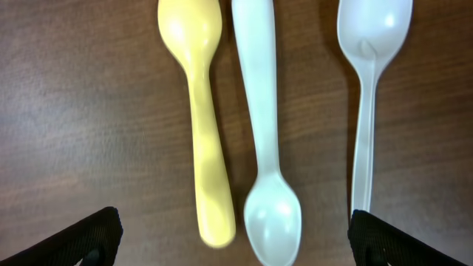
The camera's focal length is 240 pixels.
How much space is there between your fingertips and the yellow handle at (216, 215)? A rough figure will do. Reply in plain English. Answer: The gap between the jaw tips and the yellow handle is about 2 in.
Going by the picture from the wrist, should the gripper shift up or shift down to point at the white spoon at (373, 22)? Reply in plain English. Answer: For pointing at the white spoon at (373, 22), the required shift in the wrist image is up.
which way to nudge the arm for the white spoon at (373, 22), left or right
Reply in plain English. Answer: For alignment with the white spoon at (373, 22), the direction of travel is right.
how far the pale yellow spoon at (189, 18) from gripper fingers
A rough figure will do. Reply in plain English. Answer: The straight-line distance between the gripper tips and the pale yellow spoon at (189, 18) is 4 in.
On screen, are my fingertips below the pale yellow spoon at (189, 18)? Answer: Yes.
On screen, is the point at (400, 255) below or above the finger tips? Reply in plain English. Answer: The point at (400, 255) appears below the finger tips in the photo.
